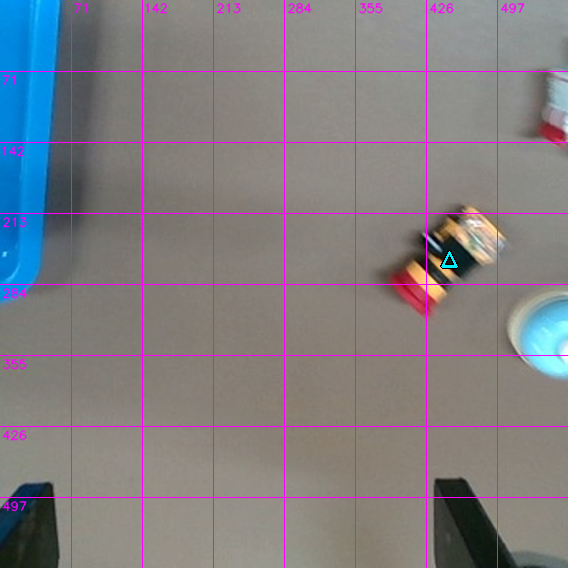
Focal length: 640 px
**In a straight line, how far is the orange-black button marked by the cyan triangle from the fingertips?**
approx. 0.292 metres

